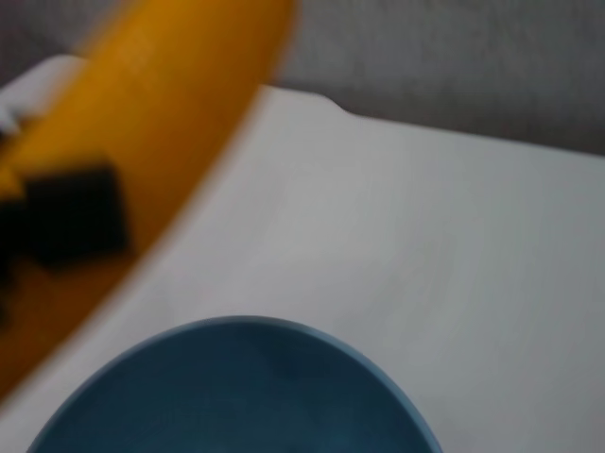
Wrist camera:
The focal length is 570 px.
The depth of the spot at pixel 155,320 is 39.9 cm.
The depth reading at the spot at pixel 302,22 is 55.7 cm.
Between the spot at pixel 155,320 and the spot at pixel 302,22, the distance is 32.3 cm.
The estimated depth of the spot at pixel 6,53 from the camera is 79.0 cm.
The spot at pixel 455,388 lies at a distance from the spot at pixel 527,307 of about 7.8 cm.
